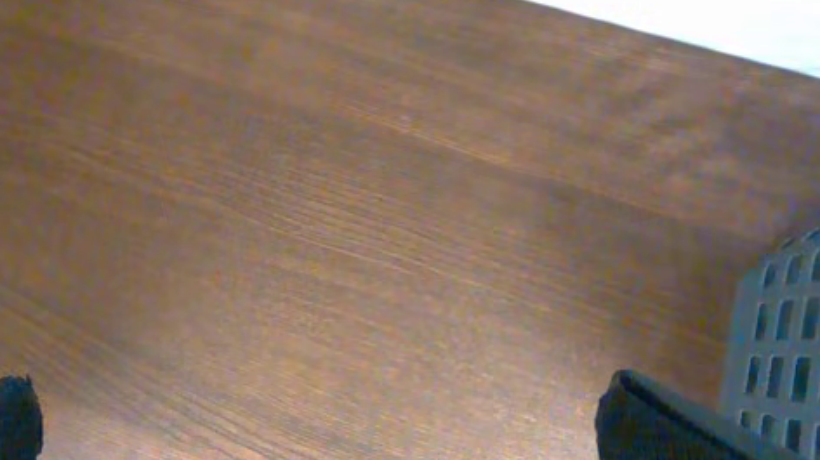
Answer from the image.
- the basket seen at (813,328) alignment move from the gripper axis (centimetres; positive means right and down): 27, 13
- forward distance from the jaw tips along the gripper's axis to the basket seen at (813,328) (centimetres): 18
